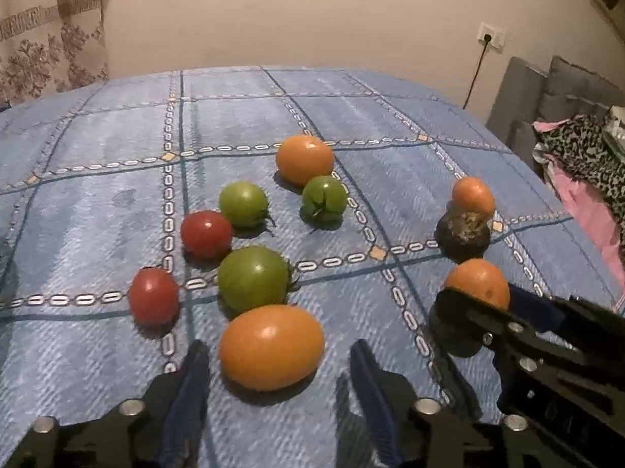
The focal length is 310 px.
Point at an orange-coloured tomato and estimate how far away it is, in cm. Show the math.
Location: (273, 347)
Edges: (220, 357), (323, 337)
Size in pixels = √((323 − 220)² + (357 − 337)²) = 105 px
Physical size ≈ 4.2 cm
Distance = focal length × physical size / size in pixels = 310 × 4.2 / 105 = 12.4 cm
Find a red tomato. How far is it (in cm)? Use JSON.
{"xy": [154, 289], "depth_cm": 13.2}
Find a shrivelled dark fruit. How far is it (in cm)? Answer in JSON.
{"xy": [462, 232], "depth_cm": 18.3}
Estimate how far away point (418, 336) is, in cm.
15.5
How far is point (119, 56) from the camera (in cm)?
79.0
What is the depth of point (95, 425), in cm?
6.7
